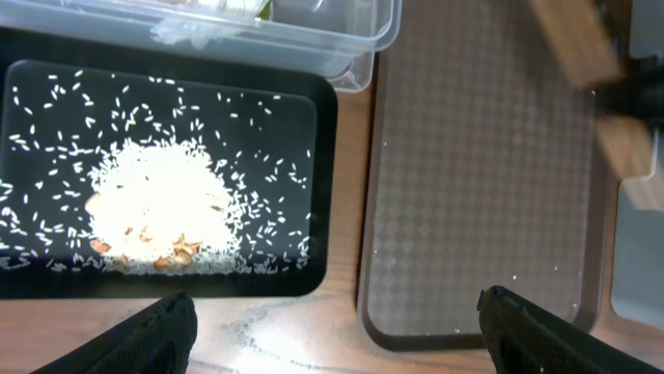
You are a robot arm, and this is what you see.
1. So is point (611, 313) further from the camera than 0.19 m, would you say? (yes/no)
yes
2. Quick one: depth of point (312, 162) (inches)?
12.6 in
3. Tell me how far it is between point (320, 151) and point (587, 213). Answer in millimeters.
335 mm
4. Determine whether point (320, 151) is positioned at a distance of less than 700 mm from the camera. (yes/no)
yes
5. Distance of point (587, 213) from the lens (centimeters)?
40.2 cm
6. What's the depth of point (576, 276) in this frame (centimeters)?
39.8 cm
